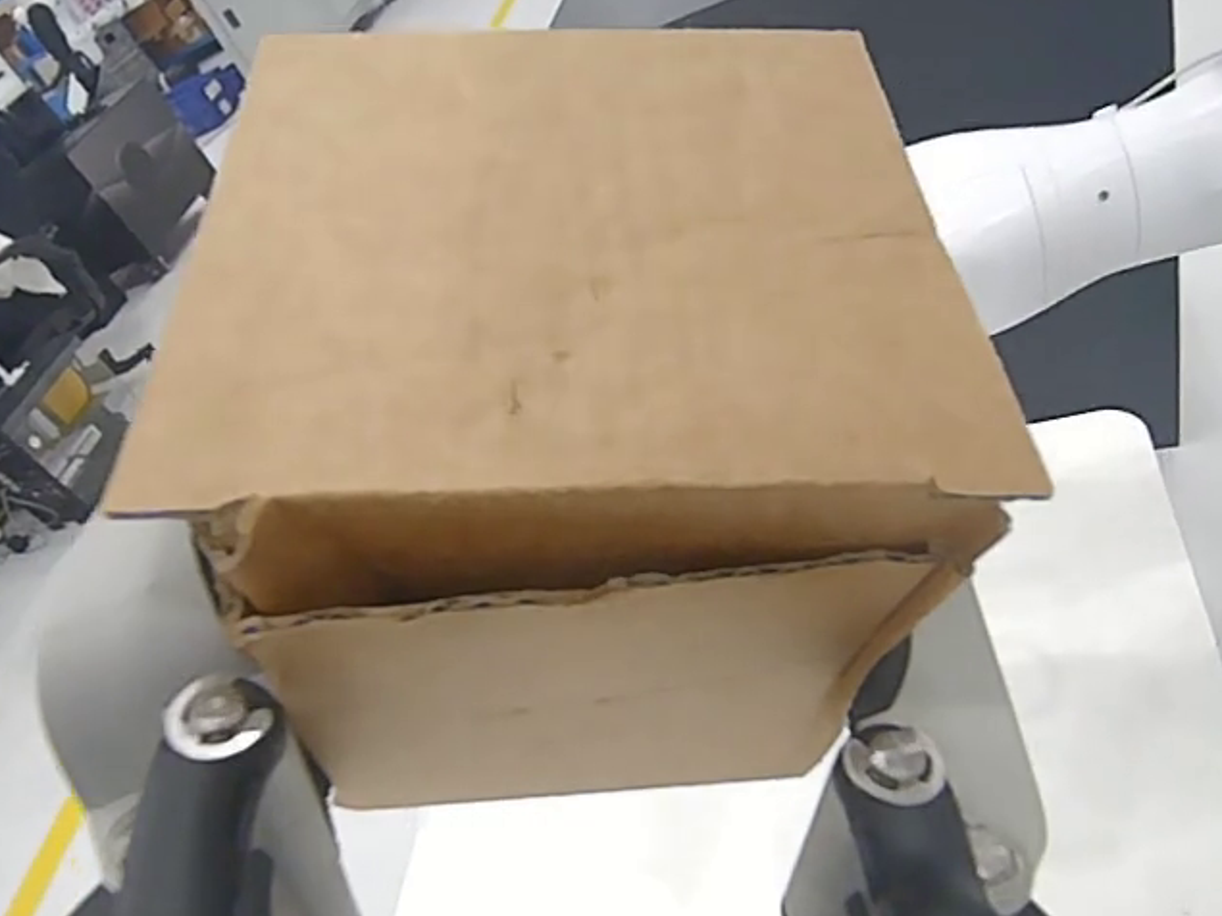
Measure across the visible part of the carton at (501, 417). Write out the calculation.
Physical size ≈ 8.3 cm
Endpoints: (131, 428), (1016, 402)
Size in pixels = √((1016 - 131)² + (428 - 402)²) = 885 px
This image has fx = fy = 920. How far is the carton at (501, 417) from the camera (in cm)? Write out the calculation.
Depth = focal length · physical size / size in pixels = 920 · 8.3 / 885 = 8.6 cm
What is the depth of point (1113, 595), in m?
0.627
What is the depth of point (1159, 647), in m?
0.592
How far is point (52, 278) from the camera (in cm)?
337.8
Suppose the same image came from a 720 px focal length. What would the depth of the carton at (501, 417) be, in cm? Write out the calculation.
Depth = focal length · physical size / size in pixels = 720 · 8.3 / 885 = 6.8 cm
